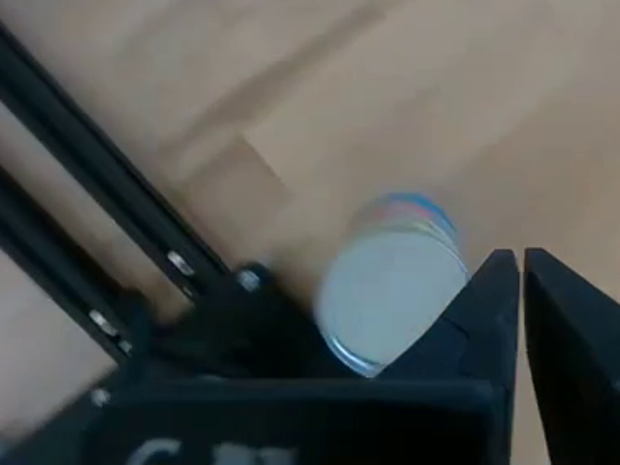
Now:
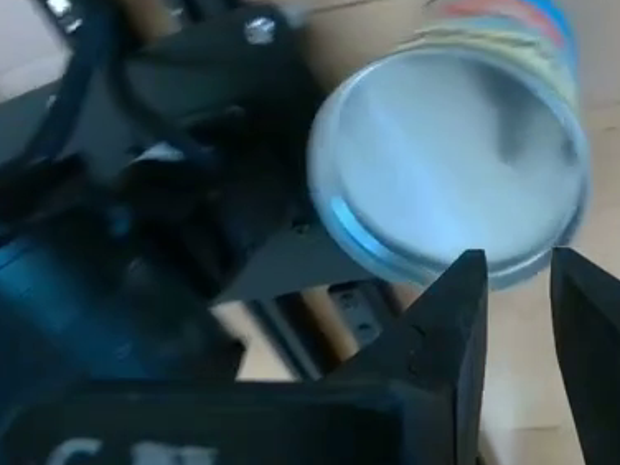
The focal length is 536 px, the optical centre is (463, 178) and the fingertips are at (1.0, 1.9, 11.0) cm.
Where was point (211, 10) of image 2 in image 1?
[211, 284]
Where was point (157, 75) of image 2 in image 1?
[187, 337]
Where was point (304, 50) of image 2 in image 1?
[277, 287]
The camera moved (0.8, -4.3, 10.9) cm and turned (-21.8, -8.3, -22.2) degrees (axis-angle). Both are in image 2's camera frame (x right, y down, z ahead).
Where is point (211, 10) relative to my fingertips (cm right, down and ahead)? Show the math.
In image 1: (211, 284)
Lens distortion: small
With the camera's turn undone = (211, 284) rotated by (21.8, 8.3, 22.2) degrees = (312, -4)
Shift in x = 312 − 211 = 101 px
Pixels from centre = 312 − 463 = -151 px
Depth = (focal length × move right − pixels from centre × move ahead) / shift = (536 × 0.8 − (-151) × 10.9) / 101 = (428.8 − (-1645.9)) / 101 = 2074.7 / 101 = 20.5 cm
Right of the camera = (x − centre x) × depth / focal length = (211 − 463) × 20.5 / 536 = -9.6 cm
Down from the camera = (y − centre y) × depth / focal length = (10 − 178) × 20.5 / 536 = -6.4 cm
Offset = (right, down, depth) − fingertips = (-9.6, -6.4, 20.5) − (1.0, 1.9, 11.0) = (-10.6, -8.3, 9.5) cm
Between the fingers? no
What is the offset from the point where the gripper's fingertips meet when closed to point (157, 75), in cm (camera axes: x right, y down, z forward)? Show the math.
In image 1: (187, 337)
Lens distortion: small
With the camera's turn undone = (187, 337) rotated by (21.8, 8.3, 22.2) degrees = (280, 36)
Shift in x = 280 − 157 = 123 px
Pixels from centre = 280 − 463 = -183 px
Depth = (focal length × move right − pixels from centre × move ahead) / shift = (536 × 0.8 − (-183) × 10.9) / 123 = (428.8 − (-1994.7)) / 123 = 2423.5 / 123 = 19.7 cm
Right of the camera ≈ -11.4 cm
Down from the camera ≈ -3.9 cm
Offset = (right, down, depth) − fingertips = (-11.4, -3.9, 19.7) − (1.0, 1.9, 11.0) = (-12.4, -5.8, 8.7) cm
Between the fingers? no
